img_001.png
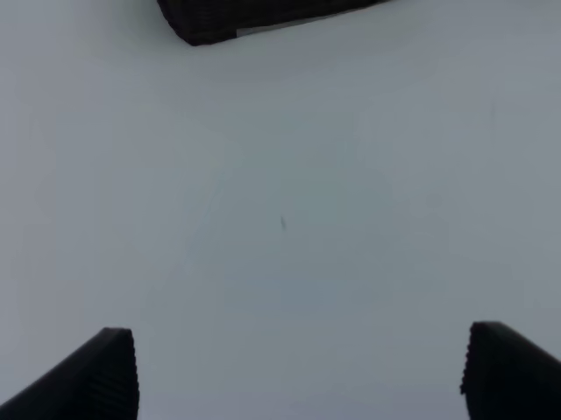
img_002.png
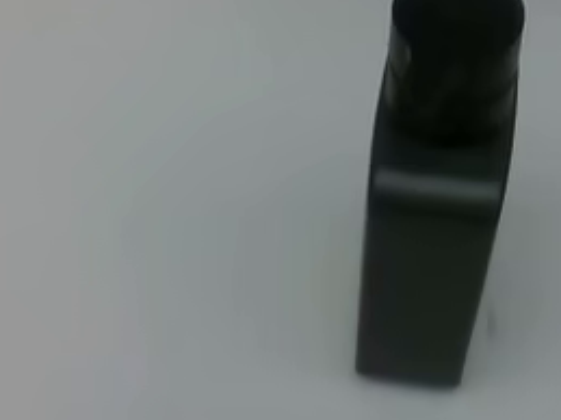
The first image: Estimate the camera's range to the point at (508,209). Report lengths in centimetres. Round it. 41 cm
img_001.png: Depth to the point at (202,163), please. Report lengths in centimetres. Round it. 44 cm
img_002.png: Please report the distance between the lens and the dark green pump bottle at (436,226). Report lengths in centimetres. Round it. 32 cm
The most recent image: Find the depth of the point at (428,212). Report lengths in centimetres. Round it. 32 cm
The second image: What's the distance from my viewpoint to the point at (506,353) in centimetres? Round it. 41 cm
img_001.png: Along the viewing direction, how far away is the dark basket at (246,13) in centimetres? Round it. 48 cm
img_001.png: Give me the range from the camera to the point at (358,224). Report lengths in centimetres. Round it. 41 cm
